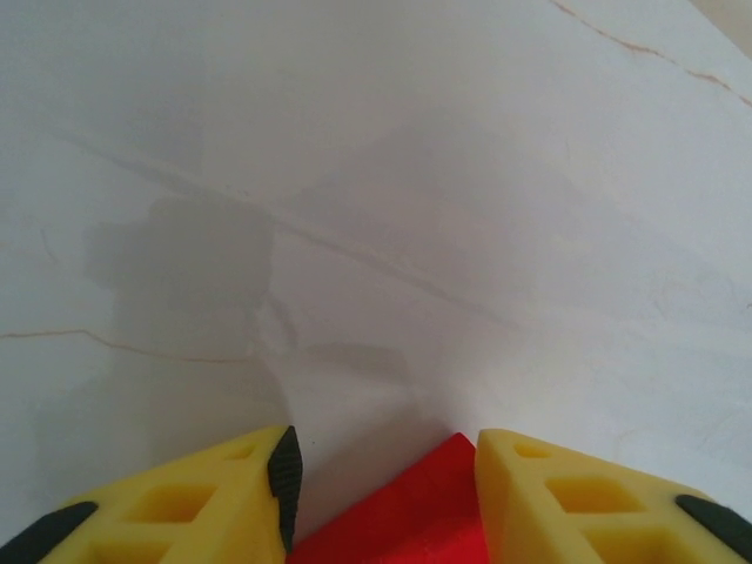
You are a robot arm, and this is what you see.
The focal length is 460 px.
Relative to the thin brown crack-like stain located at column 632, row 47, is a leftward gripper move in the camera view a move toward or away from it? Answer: Away from
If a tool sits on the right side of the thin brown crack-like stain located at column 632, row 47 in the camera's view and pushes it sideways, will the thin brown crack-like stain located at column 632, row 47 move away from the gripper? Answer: No
